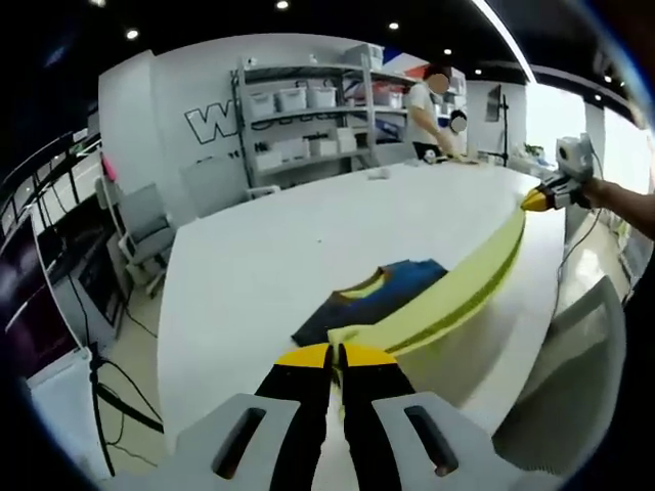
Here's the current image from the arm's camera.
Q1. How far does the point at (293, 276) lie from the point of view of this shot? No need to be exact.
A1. Roughly 49 cm.

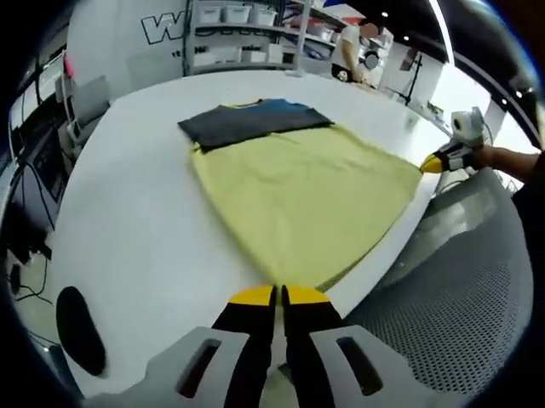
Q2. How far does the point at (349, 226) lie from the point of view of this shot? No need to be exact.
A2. Roughly 21 cm.

